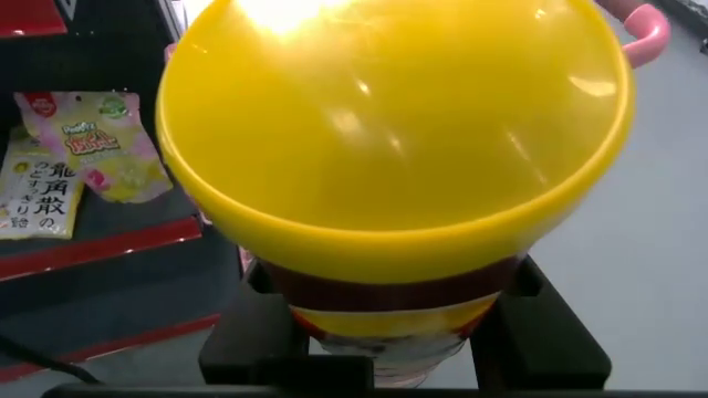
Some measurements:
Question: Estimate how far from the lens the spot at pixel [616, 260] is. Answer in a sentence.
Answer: The spot at pixel [616, 260] lies at roughly 50.4 in from the camera.

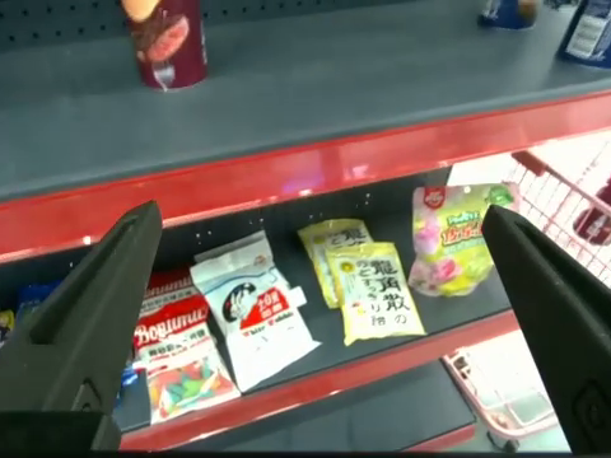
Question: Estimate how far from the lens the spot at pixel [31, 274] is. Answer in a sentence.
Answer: The spot at pixel [31, 274] lies at roughly 26.3 in from the camera.

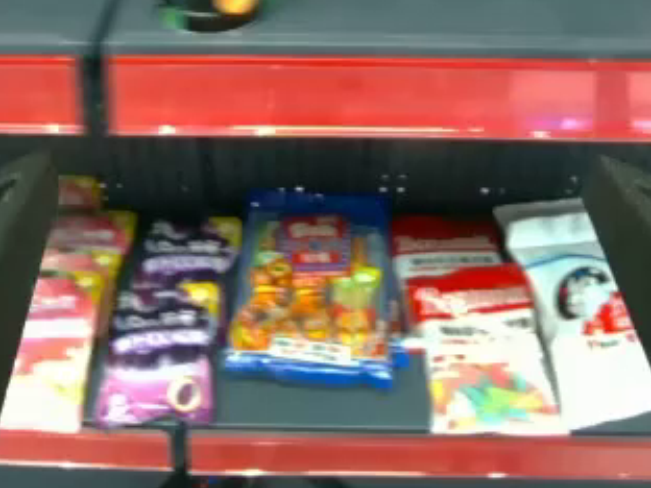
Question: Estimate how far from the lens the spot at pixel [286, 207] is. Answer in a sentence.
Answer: The spot at pixel [286, 207] lies at roughly 30.4 in from the camera.

